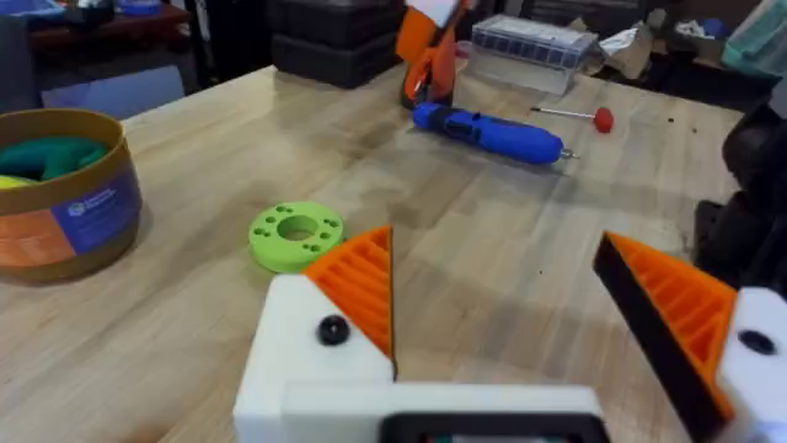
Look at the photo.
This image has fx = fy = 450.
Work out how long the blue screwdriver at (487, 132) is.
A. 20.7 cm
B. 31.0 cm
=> A
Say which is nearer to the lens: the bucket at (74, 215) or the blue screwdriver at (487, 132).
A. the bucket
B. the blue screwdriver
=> A
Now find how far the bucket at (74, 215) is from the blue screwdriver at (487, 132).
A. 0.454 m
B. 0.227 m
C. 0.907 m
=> A
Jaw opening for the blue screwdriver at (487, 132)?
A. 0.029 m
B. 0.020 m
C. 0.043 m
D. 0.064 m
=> C
